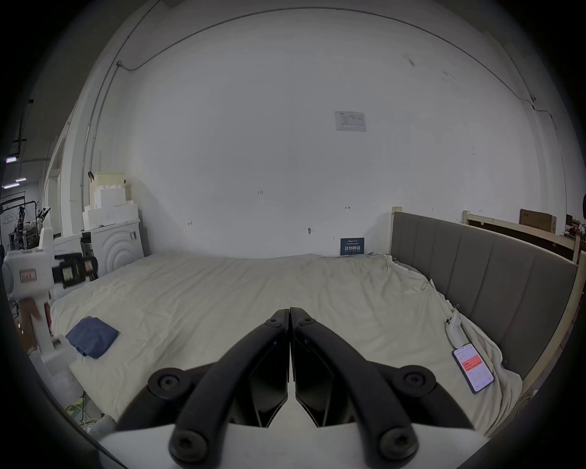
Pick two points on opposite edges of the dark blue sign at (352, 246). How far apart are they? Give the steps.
True span ≈ 17.6 cm
Endpoints: (340, 246), (364, 246)
Span in pixels = 364 - 340 = 24 px
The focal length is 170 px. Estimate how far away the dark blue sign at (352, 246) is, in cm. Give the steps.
Depth = focal length · true span / span in pixels = 170 · 17.6 / 24 = 124.7 cm
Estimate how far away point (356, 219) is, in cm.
116.7
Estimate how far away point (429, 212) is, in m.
1.093
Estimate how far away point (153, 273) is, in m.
0.856
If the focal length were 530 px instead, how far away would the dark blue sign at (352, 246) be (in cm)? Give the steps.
Depth = focal length · true span / span in pixels = 530 · 17.6 / 24 = 388.7 cm
